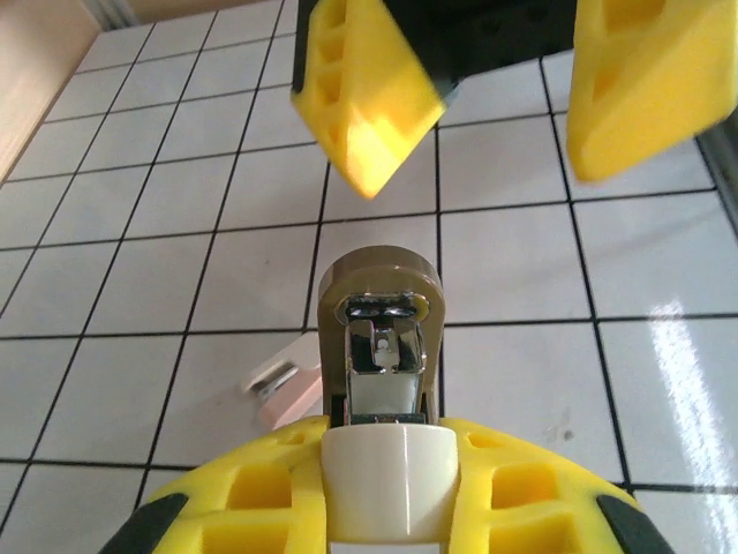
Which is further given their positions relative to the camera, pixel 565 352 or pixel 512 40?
pixel 565 352

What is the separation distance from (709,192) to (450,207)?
185 mm

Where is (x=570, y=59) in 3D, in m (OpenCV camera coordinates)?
(0.193, -0.208, 0.428)

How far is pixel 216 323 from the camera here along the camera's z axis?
360mm

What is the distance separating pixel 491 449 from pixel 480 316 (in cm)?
24.6

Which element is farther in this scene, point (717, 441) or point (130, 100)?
point (130, 100)

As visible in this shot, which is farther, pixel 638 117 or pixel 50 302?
pixel 50 302

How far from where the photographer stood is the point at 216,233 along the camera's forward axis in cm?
41.2

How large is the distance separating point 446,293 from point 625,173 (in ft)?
0.558

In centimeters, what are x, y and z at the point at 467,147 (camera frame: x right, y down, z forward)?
(8.8, -11.6, 39.9)

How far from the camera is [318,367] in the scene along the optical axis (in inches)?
11.65

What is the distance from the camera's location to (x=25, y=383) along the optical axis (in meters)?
0.370

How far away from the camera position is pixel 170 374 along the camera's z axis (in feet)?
1.133

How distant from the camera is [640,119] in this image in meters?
0.088

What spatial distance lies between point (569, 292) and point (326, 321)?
26.1 cm

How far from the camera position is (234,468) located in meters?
0.071

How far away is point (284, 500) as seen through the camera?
2.76 inches
